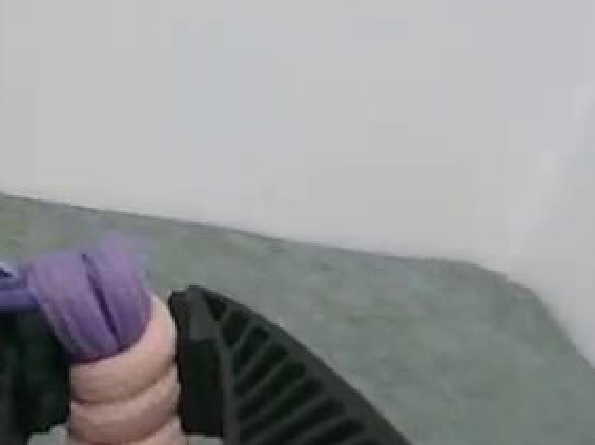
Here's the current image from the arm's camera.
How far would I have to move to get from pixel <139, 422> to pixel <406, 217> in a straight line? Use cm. About 52.1 cm, straight-line.
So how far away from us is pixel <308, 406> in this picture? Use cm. Roughly 9.9 cm.
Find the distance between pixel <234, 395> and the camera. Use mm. Around 104 mm.
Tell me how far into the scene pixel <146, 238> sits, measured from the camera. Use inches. I'd say 20.3 in.
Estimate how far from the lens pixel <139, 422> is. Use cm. Pixel <139, 422> sits about 10.9 cm away.
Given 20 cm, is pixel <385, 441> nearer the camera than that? Yes.
